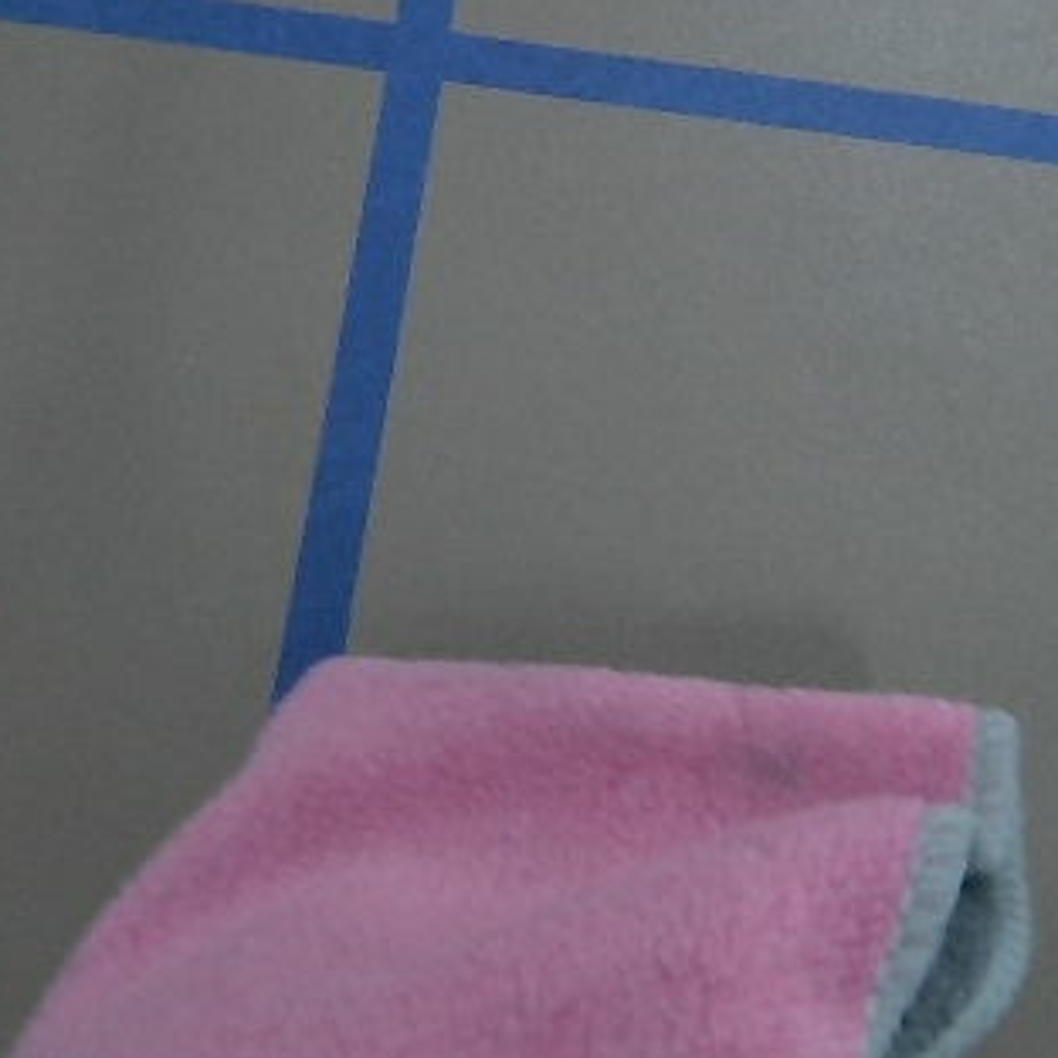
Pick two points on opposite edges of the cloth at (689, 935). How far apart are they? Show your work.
Actual size ≈ 12.2 cm
Opposite edges: (89, 935), (1025, 935)
Apparent size = 1025 − 89 = 936 px
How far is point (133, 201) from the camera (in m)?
0.268
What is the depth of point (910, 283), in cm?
27.2
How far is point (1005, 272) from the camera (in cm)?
27.4
